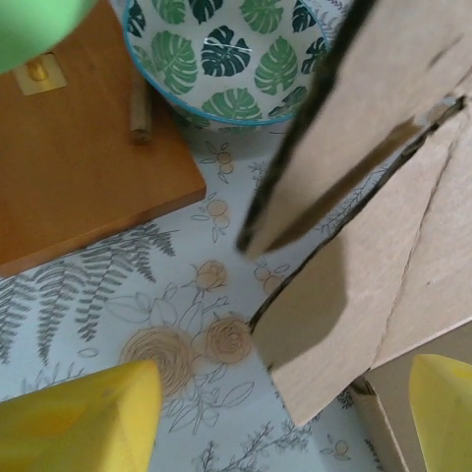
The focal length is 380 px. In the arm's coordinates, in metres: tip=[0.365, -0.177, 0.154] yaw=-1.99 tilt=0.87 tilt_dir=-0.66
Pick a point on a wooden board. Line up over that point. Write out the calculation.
Wooden board: pixel (55, 179)
Where the gripper would land: (220, 384)
Offset right in the picture ≈ -0.099 m
Offset up in the picture ≈ 0.105 m
Picture right, in the arm's axes = (cos(yaw), sin(yaw)) = (cos(-1.99), sin(-1.99)) = (-0.407, -0.913)
Picture up, in the arm's axes = (-sin(yaw), cos(yaw)) = (0.913, -0.407)
Move = offset right × picture right + offset up × picture up = -0.099 × (-0.407, -0.913) + 0.105 × (0.913, -0.407) = (0.136, 0.048) m
Goal = tip + move = (0.365, -0.177) + (0.136, 0.048) = (0.501, -0.129) m
Length of the move = √(0.136² + 0.048²) = 0.144 m
Lined up before moving (within 0.02 m)? 0.144 ≥ 0.02, so no
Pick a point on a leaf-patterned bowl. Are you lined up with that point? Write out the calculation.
Leaf-patterned bowl: pixel (232, 63)
Where the gripper would land: (220, 384)
Offset right in the picture ≈ -0.005 m (as if seen from straight overhead; perspective puts the point's pixel right of the landing spot)
Offset up in the picture ≈ 0.215 m
Picture right, in the arm's axes = (cos(yaw), sin(yaw)) = (cos(-1.99), sin(-1.99)) = (-0.407, -0.913)
Picture up, in the arm's axes = (-sin(yaw), cos(yaw)) = (0.913, -0.407)
Move = offset right × picture right + offset up × picture up = -0.005 × (-0.407, -0.913) + 0.215 × (0.913, -0.407) = (0.198, -0.083) m
Goal = tip + move = (0.365, -0.177) + (0.198, -0.083) = (0.563, -0.260) m
Length of the move = √(0.198² + (-0.083)²) = 0.215 m
Lined up (within 0.02 m)? 0.215 ≥ 0.02, so no
